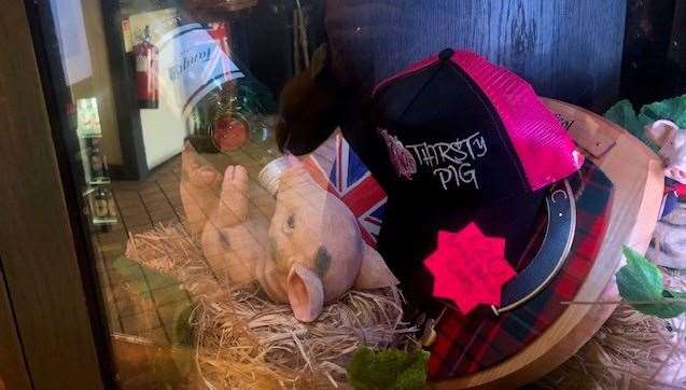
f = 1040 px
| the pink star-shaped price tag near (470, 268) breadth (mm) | 85 |
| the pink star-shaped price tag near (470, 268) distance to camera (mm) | 969 |
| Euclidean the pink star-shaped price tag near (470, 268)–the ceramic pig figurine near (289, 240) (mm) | 173 |
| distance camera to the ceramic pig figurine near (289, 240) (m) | 0.992 |
